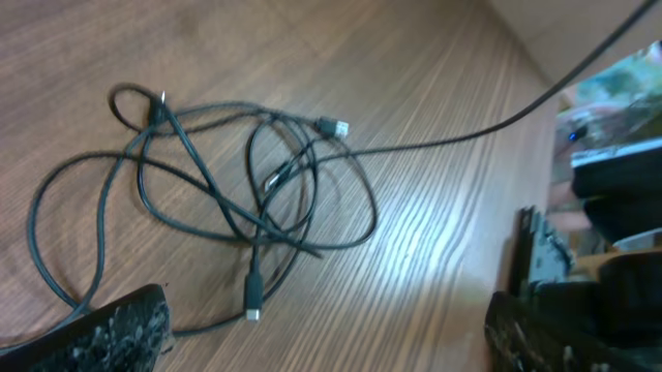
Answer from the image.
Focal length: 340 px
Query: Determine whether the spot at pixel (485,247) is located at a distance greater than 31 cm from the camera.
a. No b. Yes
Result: b.
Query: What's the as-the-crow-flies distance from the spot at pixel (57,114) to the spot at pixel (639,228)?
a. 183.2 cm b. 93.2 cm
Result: a.
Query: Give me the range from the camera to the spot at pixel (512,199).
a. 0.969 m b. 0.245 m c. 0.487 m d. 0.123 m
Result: c.
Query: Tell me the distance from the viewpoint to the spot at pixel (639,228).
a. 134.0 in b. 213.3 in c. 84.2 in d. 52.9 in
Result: d.
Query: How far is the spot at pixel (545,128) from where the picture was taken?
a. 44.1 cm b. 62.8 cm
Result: b.
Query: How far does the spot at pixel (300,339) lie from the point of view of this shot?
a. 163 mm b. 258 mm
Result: b.
